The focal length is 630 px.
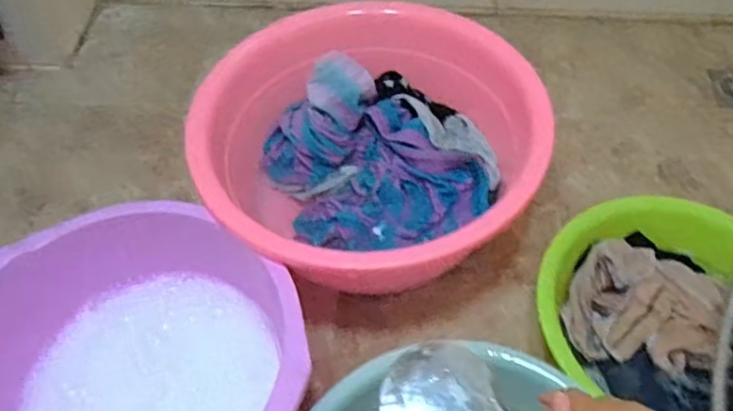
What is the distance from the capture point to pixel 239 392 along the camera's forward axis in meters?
0.776

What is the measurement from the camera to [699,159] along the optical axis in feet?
3.233

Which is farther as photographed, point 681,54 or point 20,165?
point 681,54

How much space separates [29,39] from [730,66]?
1225 millimetres

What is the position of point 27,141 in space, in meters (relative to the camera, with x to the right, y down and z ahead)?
(-0.549, -0.104, 1.034)

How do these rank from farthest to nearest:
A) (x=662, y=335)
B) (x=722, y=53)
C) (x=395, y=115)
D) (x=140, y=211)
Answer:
(x=722, y=53), (x=395, y=115), (x=140, y=211), (x=662, y=335)

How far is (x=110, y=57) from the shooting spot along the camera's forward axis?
3.735 ft

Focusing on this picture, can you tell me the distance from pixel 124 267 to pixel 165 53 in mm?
473

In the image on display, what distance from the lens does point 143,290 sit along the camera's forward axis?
0.841 meters

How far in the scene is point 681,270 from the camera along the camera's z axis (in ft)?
2.631

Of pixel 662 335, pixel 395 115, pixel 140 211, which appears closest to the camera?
pixel 662 335

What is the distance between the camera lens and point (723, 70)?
1.085 meters

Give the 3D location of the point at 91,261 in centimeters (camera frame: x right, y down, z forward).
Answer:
(-35.7, 7.3, 83.0)

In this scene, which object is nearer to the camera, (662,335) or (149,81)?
(662,335)

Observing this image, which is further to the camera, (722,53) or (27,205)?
(722,53)

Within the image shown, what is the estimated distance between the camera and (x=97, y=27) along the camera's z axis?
115.3 centimetres

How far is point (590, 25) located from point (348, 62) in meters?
0.533

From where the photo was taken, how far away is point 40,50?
1.101m

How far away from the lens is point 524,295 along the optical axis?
33.24 inches

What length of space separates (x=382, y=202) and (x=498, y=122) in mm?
212

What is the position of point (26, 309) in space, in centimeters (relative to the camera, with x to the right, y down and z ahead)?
(-40.7, 12.5, 76.9)

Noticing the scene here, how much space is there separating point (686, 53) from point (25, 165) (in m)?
1.147

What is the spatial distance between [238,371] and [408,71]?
0.507 metres
